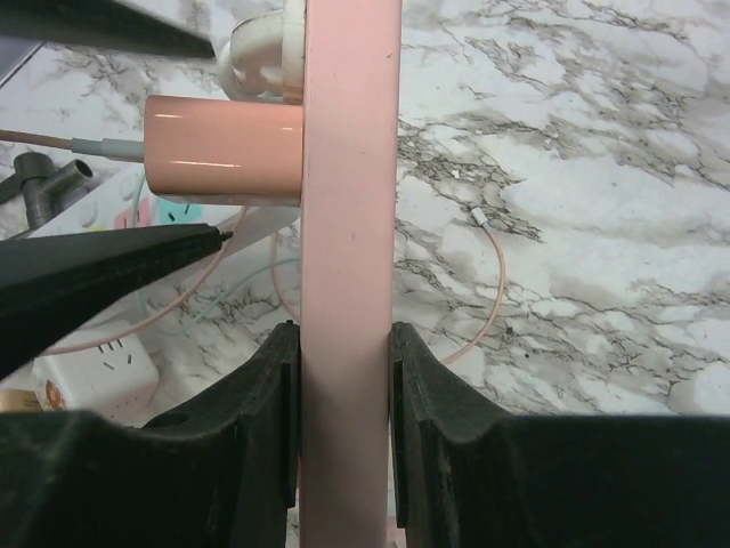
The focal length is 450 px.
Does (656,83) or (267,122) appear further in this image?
(656,83)

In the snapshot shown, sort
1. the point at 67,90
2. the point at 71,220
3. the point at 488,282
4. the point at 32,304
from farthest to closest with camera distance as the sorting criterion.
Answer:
the point at 67,90, the point at 488,282, the point at 71,220, the point at 32,304

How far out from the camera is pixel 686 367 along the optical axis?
1.047 feet

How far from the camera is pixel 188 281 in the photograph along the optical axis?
14.73 inches

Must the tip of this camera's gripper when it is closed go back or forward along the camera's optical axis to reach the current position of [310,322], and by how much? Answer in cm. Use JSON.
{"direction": "back", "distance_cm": 2.3}

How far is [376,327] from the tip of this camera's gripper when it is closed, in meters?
0.023

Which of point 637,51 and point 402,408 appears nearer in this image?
point 402,408

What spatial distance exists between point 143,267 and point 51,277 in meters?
0.022

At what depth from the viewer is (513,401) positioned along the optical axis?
1.055 ft

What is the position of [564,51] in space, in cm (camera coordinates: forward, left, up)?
(41.9, -18.5, 21.2)

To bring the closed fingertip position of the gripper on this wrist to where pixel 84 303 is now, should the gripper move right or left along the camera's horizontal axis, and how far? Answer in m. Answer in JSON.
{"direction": "left", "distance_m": 0.059}

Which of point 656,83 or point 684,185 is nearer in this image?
point 684,185

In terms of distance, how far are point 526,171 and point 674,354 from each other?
18.0 centimetres

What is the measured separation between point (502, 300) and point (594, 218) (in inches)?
4.14

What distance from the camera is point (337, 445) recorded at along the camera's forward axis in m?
0.127

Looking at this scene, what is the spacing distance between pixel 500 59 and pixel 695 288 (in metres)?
0.262

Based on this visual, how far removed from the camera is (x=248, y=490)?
77 mm

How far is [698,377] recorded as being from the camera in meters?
0.316

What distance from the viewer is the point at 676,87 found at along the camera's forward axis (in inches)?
15.59

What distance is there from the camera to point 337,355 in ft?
0.418

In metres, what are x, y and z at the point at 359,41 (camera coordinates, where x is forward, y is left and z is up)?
(0.123, 0.002, 0.065)

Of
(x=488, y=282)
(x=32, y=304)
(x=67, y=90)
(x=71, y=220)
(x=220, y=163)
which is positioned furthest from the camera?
(x=67, y=90)

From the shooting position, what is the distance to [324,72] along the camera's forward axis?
122 mm

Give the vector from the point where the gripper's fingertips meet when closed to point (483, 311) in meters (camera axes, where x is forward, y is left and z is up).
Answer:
(0.196, -0.095, -0.007)

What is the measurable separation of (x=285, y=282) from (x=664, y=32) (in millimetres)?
421

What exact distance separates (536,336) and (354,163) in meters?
0.259

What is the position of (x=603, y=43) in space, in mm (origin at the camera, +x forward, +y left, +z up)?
(418, -223, 219)
